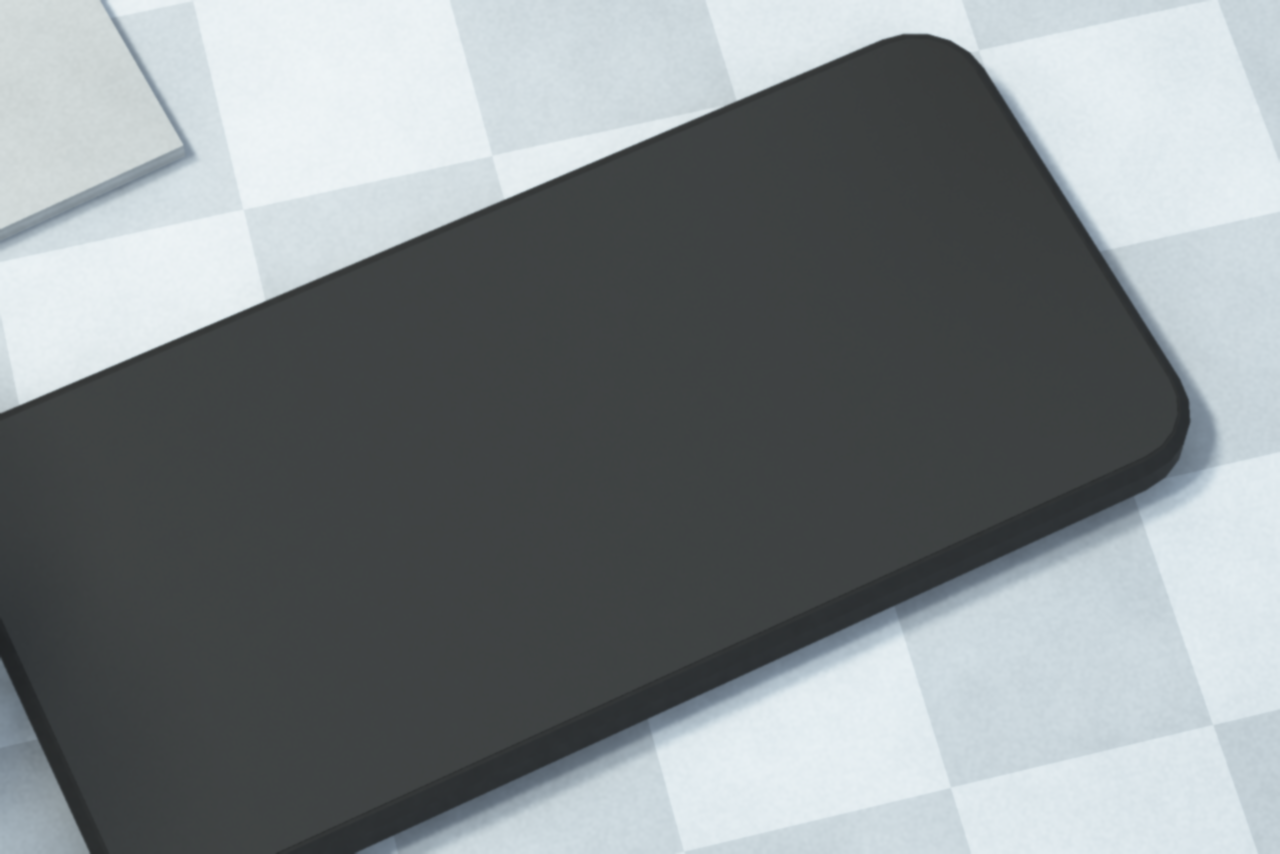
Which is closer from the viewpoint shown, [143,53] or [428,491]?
[428,491]

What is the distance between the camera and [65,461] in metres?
0.511

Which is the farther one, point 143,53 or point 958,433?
point 143,53

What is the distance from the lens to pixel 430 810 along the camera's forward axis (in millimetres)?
493

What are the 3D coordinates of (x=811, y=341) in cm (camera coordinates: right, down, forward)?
(2.3, -1.2, 51.9)

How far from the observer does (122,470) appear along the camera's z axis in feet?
1.674

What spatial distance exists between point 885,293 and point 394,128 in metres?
0.076

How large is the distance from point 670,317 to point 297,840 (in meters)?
0.090

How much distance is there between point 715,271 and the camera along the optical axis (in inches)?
20.64

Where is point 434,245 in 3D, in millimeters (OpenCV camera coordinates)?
(-28, -25, 526)

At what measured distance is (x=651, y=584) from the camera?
0.503 meters

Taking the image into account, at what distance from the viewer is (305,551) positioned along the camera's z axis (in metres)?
0.505

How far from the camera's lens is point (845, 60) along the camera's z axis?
1.772 feet

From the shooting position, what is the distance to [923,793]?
0.499m

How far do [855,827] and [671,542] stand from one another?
0.147ft

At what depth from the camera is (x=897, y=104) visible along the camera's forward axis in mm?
536

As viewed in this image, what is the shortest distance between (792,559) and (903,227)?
5.3cm

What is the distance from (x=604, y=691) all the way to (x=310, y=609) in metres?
0.040

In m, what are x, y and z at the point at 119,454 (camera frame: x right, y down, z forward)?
(-0.070, 0.004, 0.511)

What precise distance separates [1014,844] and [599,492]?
0.072 meters
